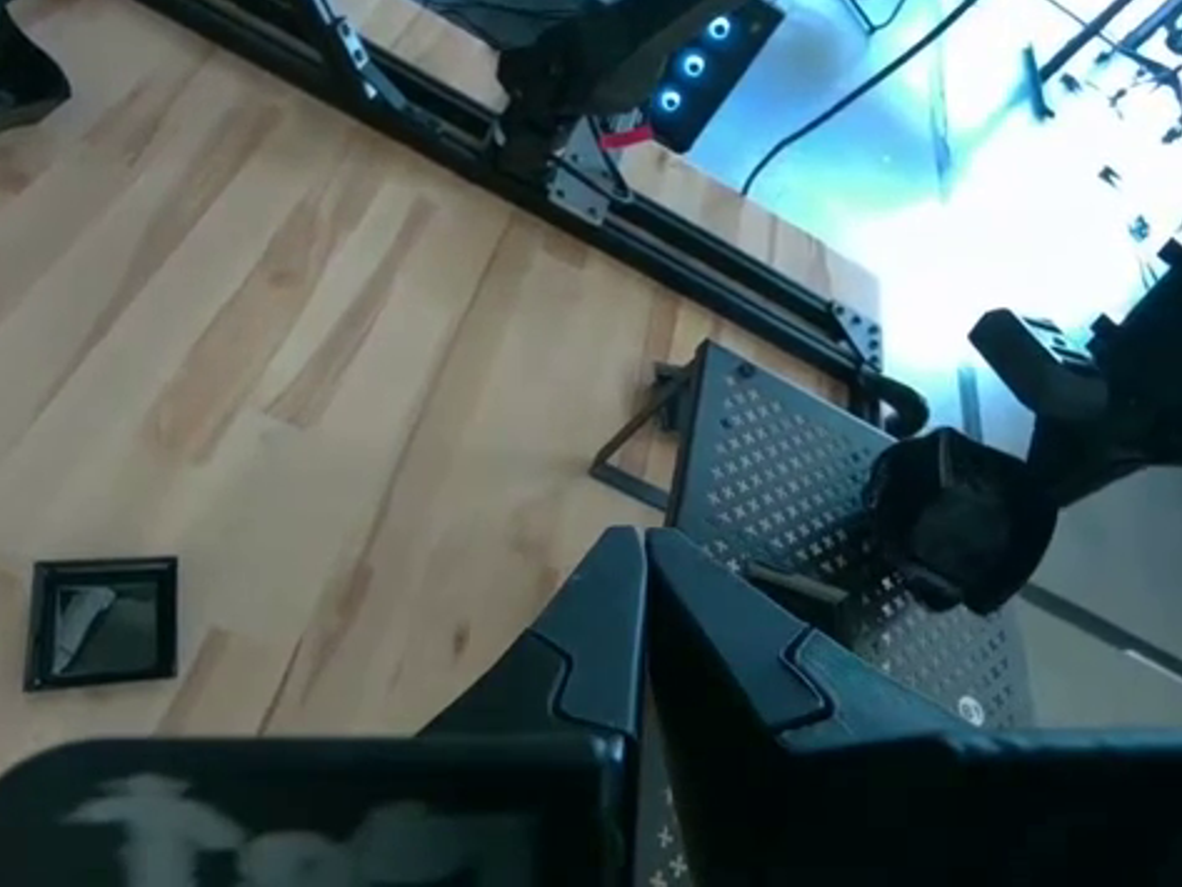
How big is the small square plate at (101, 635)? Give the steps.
True size: about 5.9 cm
Opposite edges: (99, 560), (99, 683)
Apparent size = 683 - 560 = 123 px
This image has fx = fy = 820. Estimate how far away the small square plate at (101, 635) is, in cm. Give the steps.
Distance from the camera = focal length * true size / apparent size = 820 * 5.9 / 123 = 39.3 cm
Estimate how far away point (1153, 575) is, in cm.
247.7
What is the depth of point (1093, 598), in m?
2.288
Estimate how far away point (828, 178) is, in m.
2.783
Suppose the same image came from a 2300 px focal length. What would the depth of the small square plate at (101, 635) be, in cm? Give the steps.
Distance from the camera = focal length * true size / apparent size = 2300 * 5.9 / 123 = 110.3 cm
